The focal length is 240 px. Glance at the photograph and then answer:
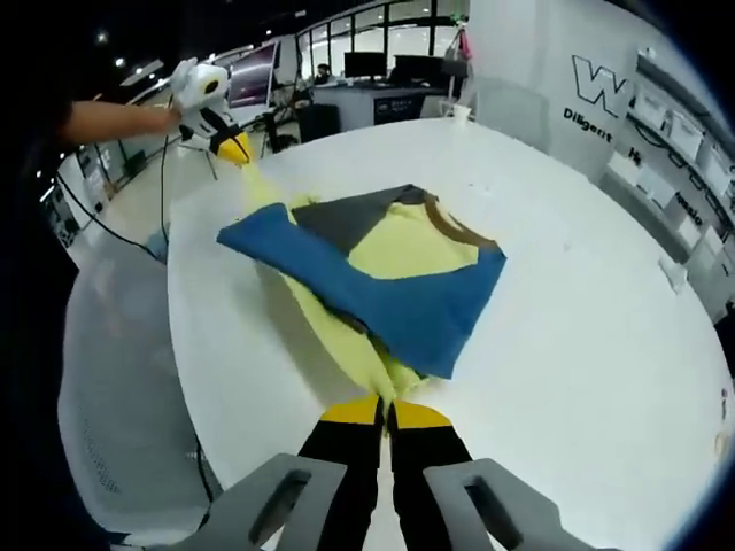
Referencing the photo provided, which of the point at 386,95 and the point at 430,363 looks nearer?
the point at 430,363

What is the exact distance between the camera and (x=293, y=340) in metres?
0.248

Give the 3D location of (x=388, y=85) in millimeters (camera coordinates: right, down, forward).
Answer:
(72, -1859, 1657)

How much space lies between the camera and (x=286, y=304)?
0.275 m

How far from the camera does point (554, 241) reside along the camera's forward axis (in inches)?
13.93

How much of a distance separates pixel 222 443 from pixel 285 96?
5.032 metres

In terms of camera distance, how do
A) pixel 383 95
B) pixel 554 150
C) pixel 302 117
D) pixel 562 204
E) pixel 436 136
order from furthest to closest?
pixel 302 117 → pixel 383 95 → pixel 554 150 → pixel 436 136 → pixel 562 204

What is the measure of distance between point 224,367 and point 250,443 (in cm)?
9.2

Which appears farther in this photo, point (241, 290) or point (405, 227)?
point (405, 227)

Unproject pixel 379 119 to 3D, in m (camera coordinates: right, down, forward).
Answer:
(-0.012, -1.539, 1.842)

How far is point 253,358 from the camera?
23.3 centimetres

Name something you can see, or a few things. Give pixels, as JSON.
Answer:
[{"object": "white chair", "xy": [115, 379]}]

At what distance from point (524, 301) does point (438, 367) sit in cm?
15.8

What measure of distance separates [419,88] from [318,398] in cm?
253.7

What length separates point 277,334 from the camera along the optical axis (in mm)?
252

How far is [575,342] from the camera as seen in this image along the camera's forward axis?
0.780ft

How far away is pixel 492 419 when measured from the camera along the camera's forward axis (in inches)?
7.68

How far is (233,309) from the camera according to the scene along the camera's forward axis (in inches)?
10.70
